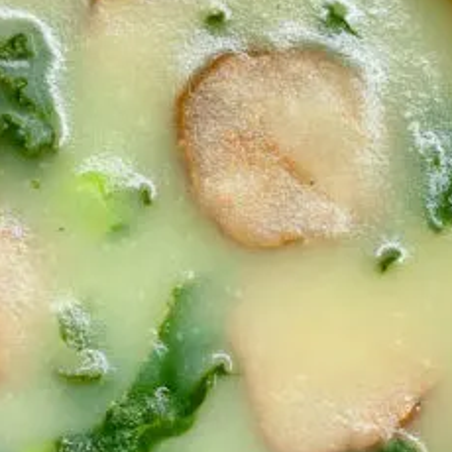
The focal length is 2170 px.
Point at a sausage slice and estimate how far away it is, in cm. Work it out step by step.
Position in the image: (280, 146)
Endpoints: (189, 85), (372, 205)
Apparent span = sqrt((372 - 189)^2 + (205 - 85)^2) = 219 px
True span ≈ 3.7 cm
Depth = focal length * true span / apparent span = 2170 * 3.7 / 219 = 36.7 cm
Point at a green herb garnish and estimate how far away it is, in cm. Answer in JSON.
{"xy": [142, 411], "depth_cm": 36.6}
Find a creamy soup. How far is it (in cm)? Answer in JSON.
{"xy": [168, 236], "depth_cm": 36.6}
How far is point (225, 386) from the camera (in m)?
0.366
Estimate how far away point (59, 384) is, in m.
0.367
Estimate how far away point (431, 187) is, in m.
0.366
